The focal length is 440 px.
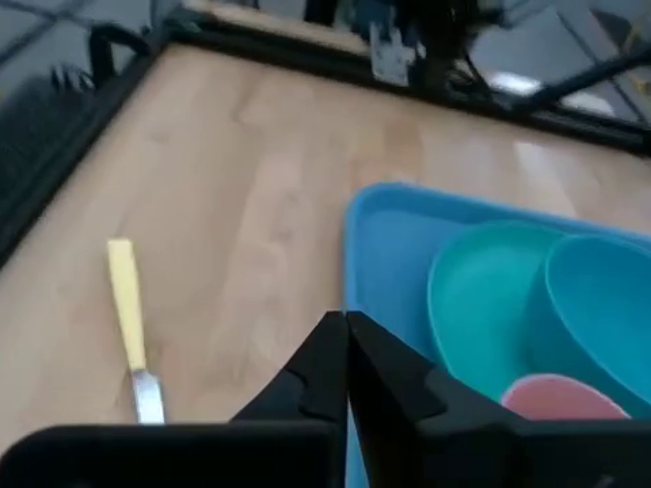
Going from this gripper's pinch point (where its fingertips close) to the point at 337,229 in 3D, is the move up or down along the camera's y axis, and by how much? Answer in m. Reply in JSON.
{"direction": "up", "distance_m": 0.034}

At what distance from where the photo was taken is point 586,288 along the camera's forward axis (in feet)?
1.205

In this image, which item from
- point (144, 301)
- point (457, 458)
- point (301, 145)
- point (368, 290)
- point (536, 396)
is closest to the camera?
point (457, 458)

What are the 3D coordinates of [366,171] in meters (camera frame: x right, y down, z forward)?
(0.045, -0.081, 0.500)

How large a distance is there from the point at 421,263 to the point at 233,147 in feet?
0.766

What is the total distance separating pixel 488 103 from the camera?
2.138 feet

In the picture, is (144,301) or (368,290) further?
(368,290)

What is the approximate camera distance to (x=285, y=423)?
0.121ft

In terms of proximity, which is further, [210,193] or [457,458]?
[210,193]

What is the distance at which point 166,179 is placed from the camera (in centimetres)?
41.5

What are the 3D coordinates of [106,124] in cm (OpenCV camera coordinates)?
(-22.9, -12.5, 44.5)

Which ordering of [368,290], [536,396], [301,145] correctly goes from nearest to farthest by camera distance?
1. [536,396]
2. [368,290]
3. [301,145]

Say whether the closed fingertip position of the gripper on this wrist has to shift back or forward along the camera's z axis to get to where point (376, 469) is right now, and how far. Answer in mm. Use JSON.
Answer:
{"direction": "back", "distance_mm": 30}

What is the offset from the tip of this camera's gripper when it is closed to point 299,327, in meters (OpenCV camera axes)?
(-0.025, 0.044, 0.229)

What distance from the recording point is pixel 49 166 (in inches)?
14.76

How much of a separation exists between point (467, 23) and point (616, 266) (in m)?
0.385

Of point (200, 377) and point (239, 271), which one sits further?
point (239, 271)

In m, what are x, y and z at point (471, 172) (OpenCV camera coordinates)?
(0.177, -0.087, 0.550)

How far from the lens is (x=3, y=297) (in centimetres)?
29.4

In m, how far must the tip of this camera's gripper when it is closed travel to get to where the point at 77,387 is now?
0.235

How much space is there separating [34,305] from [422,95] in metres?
0.555

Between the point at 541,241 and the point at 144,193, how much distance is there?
0.377 m

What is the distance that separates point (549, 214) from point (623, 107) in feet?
1.355

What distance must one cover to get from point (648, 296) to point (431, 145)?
297mm

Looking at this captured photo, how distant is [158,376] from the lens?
285 millimetres

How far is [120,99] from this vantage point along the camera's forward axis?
0.473 metres

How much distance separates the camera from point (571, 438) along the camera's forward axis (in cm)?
3.6
